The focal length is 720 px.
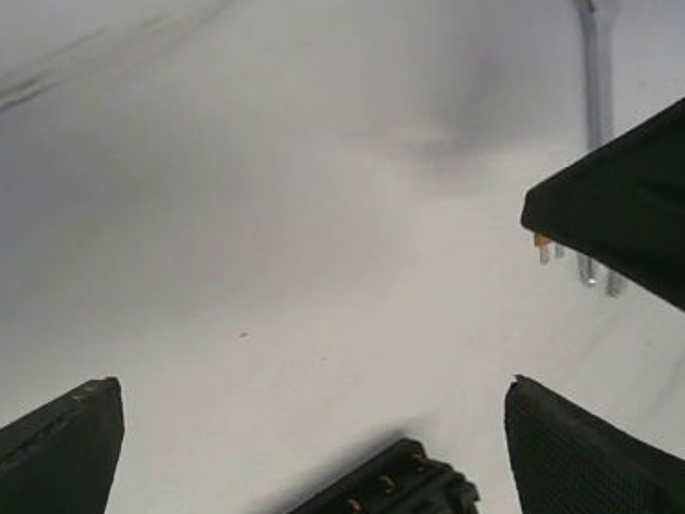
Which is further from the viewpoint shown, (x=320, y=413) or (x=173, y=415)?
(x=320, y=413)

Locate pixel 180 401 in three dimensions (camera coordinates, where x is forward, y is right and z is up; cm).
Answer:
(21.4, -4.9, -4.4)

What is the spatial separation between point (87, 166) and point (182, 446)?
88mm

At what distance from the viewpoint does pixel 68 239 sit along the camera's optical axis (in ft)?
0.658

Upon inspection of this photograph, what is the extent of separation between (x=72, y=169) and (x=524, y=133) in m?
0.193

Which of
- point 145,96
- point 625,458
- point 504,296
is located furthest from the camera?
point 504,296

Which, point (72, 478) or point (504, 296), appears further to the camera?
point (504, 296)

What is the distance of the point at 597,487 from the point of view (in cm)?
10.2

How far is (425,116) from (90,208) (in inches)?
5.35

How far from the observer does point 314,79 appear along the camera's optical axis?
25.5cm

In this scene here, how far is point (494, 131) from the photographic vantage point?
304 mm

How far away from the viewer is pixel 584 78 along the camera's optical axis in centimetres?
34.3

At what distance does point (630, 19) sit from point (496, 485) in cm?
23.9

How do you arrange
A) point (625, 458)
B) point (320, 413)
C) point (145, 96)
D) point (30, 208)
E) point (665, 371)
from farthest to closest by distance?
point (665, 371) > point (320, 413) > point (145, 96) > point (30, 208) > point (625, 458)

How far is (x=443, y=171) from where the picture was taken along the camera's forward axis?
0.935 ft

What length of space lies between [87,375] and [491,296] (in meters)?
0.164

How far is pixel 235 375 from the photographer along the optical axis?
22.5 centimetres

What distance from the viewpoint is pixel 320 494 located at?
0.235m

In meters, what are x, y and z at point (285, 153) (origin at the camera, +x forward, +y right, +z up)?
(0.245, -0.019, 0.035)

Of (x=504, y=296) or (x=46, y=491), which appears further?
(x=504, y=296)

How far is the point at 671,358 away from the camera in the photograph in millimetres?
361

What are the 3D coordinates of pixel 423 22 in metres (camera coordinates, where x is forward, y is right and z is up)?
(0.287, 0.031, 0.091)

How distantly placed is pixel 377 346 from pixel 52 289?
0.374 ft
